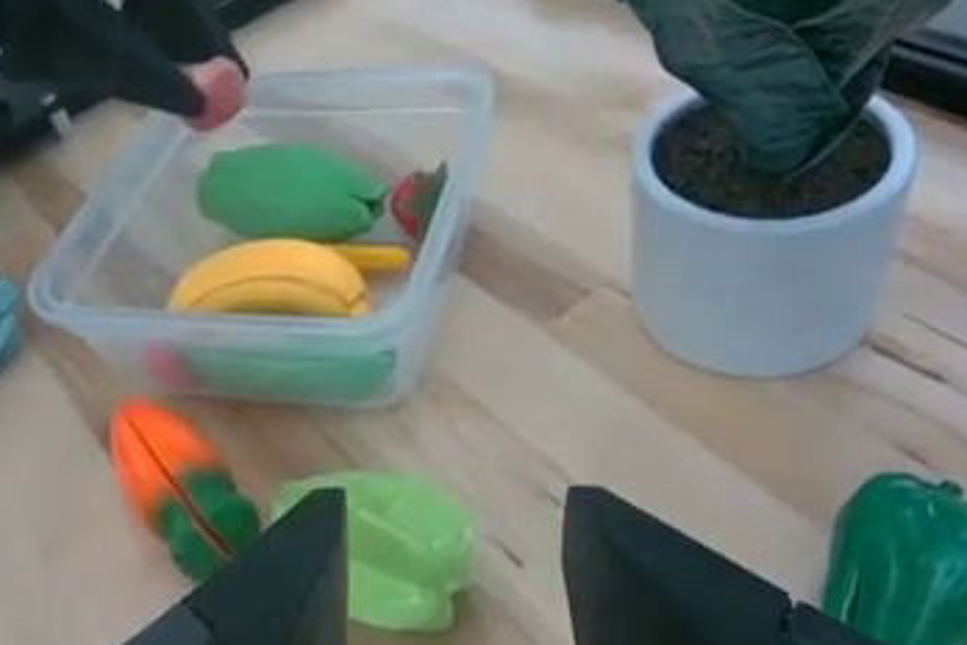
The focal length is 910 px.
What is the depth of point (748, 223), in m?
0.299
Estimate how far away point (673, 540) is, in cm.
8.9
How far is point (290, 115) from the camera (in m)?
0.449
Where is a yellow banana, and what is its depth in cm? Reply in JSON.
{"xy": [279, 279], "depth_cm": 39.4}
